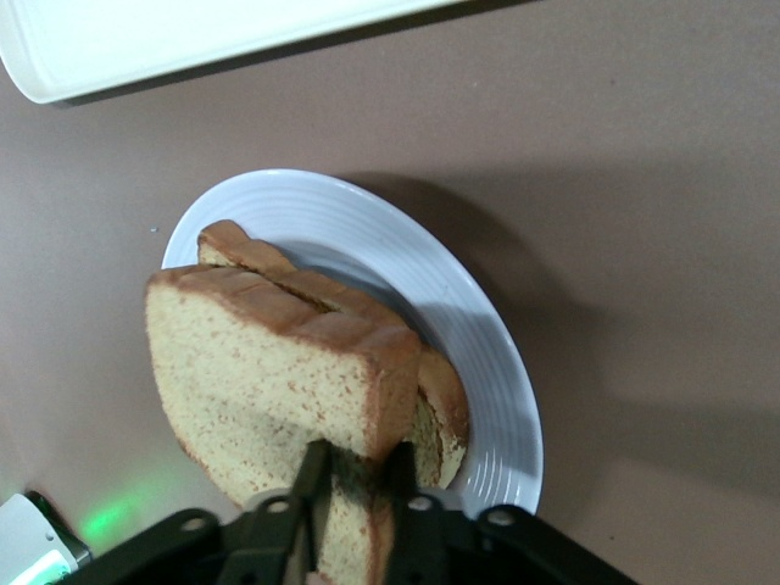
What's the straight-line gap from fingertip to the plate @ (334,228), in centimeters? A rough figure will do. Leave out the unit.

9

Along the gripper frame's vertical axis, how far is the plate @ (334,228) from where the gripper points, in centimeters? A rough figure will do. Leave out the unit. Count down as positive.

-8

